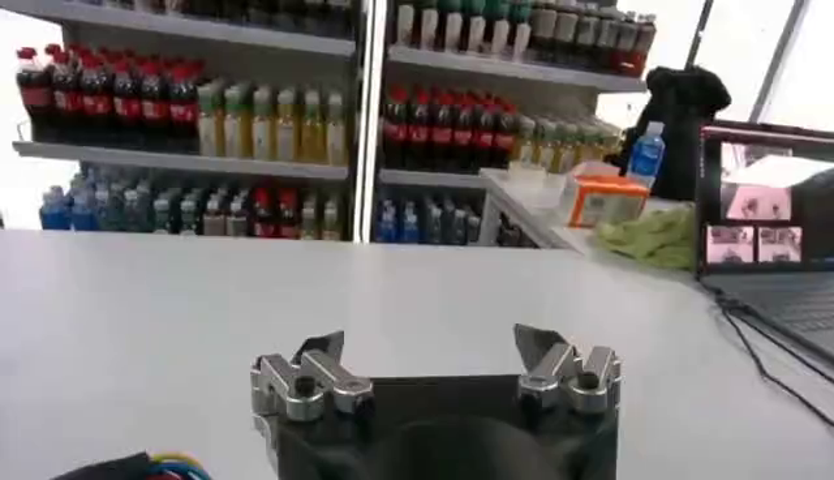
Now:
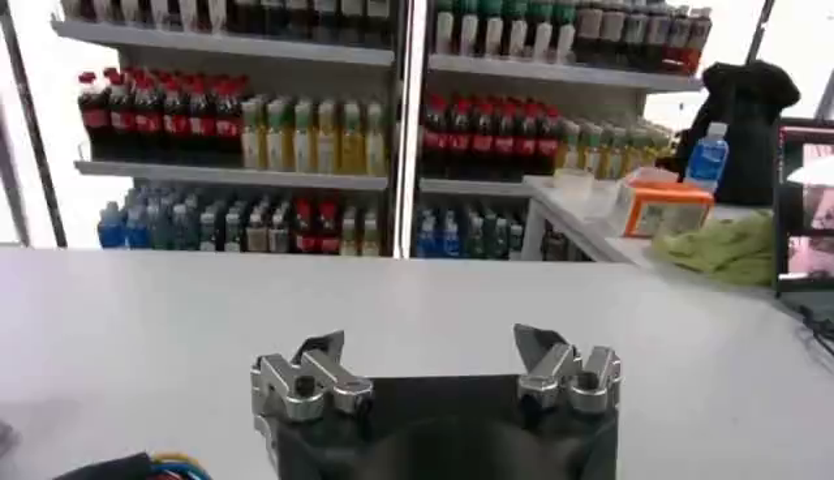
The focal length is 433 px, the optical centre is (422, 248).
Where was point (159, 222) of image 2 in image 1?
[109, 208]
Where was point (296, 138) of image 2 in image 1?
[255, 126]
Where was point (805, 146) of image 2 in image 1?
[723, 145]
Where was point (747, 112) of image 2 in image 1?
[684, 114]
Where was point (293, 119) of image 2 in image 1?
[252, 106]
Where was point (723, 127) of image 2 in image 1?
[660, 126]
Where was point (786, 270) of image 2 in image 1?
[705, 256]
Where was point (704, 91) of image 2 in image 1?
[648, 93]
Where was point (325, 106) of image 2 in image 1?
[285, 93]
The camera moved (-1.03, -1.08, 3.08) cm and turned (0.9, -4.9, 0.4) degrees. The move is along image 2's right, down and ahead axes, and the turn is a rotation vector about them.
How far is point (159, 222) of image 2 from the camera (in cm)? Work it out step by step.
Match in image 1: (109, 208)
Lens distortion: small
Without the rotation = (109, 208) rotated by (-0.9, 4.9, -0.4) degrees = (162, 219)
Shift in x = 162 − 159 = 3 px, too small to triangulate
Estimated depth ≈ 128.8 cm
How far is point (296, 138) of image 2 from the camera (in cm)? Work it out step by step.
Match in image 1: (255, 126)
Lens distortion: small
Without the rotation = (255, 126) rotated by (-0.9, 4.9, -0.4) degrees = (296, 138)
Shift in x = 296 − 296 = 0 px, too small to triangulate
Estimated depth ≈ 126.5 cm
